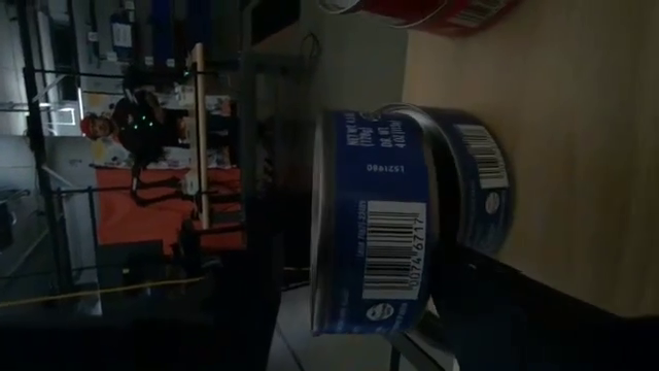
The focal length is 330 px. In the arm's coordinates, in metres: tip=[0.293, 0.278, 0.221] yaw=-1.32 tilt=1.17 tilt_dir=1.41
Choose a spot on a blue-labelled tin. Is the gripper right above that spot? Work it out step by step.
Blue-labelled tin: at (376, 209)
Going straight down, the gripper lands at: (494, 236)
Error right in the image ≈ 0.017 m (as if seen from straight overhead; perspective puts the point's pixel left of the landing spot)
Error up in the image ≈ 0.012 m
Image right, in the arm's axes = (cos(yaw), sin(yaw)) = (cos(-1.32), sin(-1.32)) = (0.248, -0.969)
Image up, in the arm's axes = (-sin(yaw), cos(yaw)) = (0.969, 0.248)
Move = error right × image right + error up × image up = 0.017 × (0.248, -0.969) + 0.012 × (0.969, 0.248) = (0.016, -0.013) m
Target = tip + move = (0.293, 0.278) + (0.016, -0.013) = (0.309, 0.265) m
Distance to move = √(0.016² + (-0.013)²) = 0.021 m
Lined up (within 0.02 m)? 0.021 ≥ 0.02, so no
